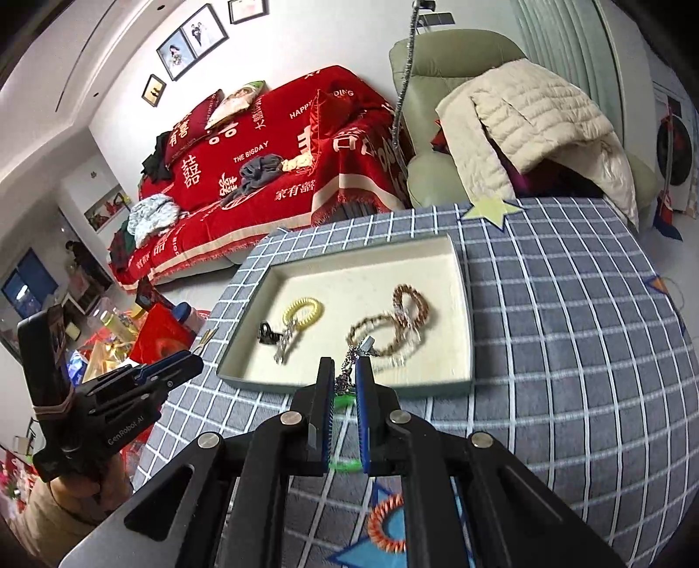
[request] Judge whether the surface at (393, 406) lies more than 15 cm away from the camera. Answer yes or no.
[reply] no
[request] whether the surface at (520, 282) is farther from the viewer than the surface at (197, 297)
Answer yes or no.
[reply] no
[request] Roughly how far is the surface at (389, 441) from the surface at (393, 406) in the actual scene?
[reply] 1.6 cm
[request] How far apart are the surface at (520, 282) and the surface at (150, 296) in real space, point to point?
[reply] 88.6 cm
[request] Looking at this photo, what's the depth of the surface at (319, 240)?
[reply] 50.5 cm
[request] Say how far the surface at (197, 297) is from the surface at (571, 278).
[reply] 194.6 cm
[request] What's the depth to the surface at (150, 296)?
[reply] 66.4 cm
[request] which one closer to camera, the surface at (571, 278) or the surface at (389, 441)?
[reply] the surface at (389, 441)
